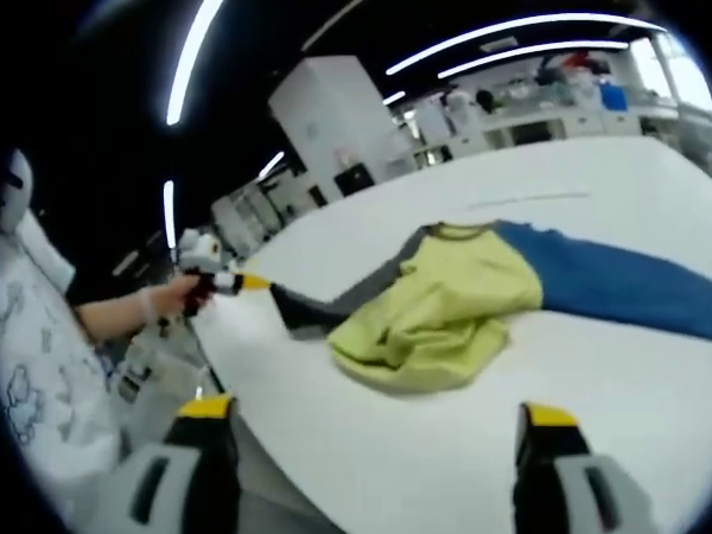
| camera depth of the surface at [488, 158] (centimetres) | 81.6 |
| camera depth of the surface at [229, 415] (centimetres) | 8.0 |
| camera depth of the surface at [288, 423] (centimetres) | 25.3 |
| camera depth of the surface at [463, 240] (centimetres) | 39.1 |
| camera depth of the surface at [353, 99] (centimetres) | 266.1 |
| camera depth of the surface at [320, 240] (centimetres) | 94.4 |
